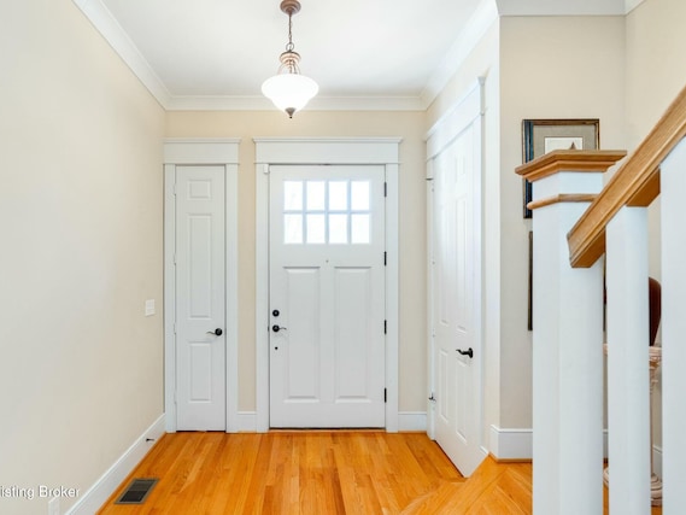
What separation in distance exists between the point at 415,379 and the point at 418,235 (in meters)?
1.22

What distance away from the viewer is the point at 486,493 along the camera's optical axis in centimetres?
184

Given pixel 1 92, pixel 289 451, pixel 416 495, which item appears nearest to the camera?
pixel 1 92

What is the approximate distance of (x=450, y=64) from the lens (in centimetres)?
282

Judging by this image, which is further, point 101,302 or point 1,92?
point 101,302

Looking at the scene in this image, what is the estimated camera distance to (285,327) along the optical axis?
3.42m

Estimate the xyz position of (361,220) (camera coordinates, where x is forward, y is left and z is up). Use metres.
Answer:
(3.49, -0.15, 0.32)

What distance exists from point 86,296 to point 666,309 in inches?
94.1

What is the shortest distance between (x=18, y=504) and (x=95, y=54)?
2.23 metres

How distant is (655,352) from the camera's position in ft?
4.92

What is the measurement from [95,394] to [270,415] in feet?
4.97

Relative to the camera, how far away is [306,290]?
3447mm

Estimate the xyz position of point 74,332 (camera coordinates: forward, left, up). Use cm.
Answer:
(201, 136, -38)

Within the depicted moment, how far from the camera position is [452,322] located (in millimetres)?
2885

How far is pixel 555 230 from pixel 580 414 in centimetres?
41

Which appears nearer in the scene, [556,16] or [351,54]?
[556,16]

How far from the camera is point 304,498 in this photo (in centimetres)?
243

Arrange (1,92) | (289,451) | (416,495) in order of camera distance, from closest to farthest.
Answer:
(1,92), (416,495), (289,451)

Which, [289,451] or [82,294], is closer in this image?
[82,294]

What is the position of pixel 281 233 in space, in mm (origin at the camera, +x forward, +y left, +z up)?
(3436, 523, 204)

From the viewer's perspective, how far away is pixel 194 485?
8.31 ft

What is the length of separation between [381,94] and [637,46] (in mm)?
1771

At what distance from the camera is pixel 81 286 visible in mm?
2086
